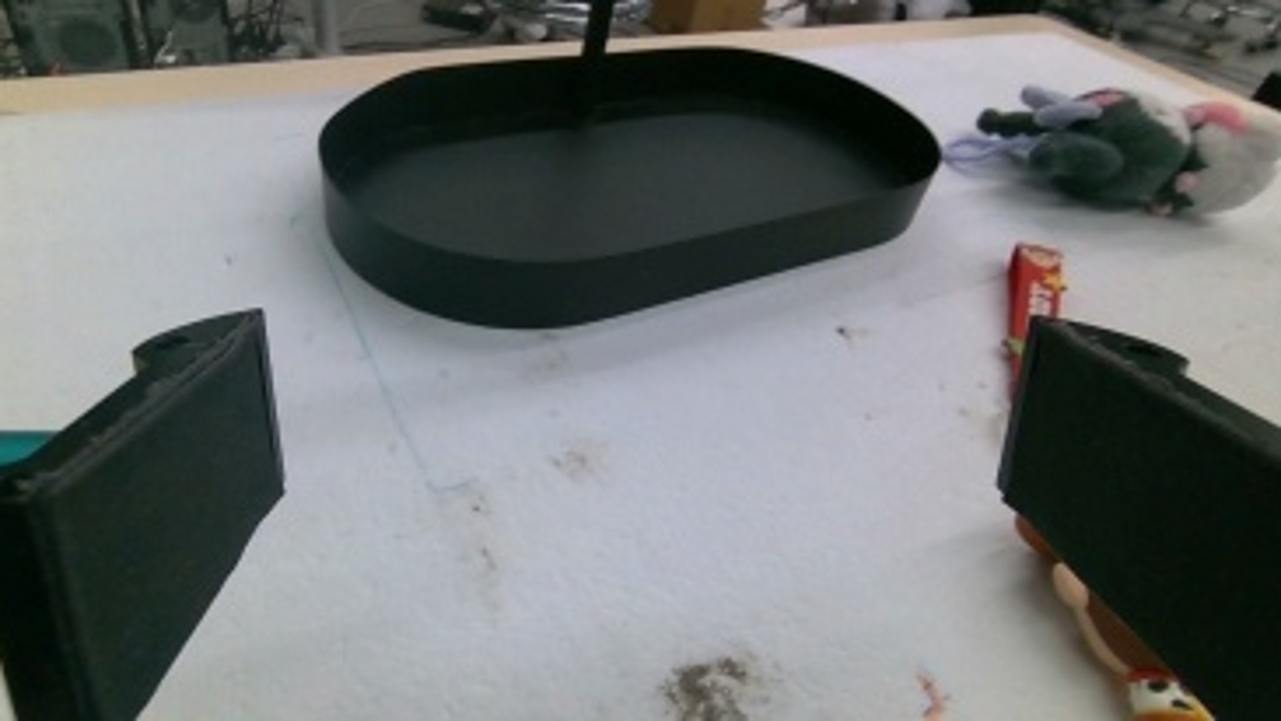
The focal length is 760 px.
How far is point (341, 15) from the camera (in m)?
2.152
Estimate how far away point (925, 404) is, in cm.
26.3
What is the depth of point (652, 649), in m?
0.181
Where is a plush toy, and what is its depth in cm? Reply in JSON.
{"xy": [1128, 152], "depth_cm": 37.2}
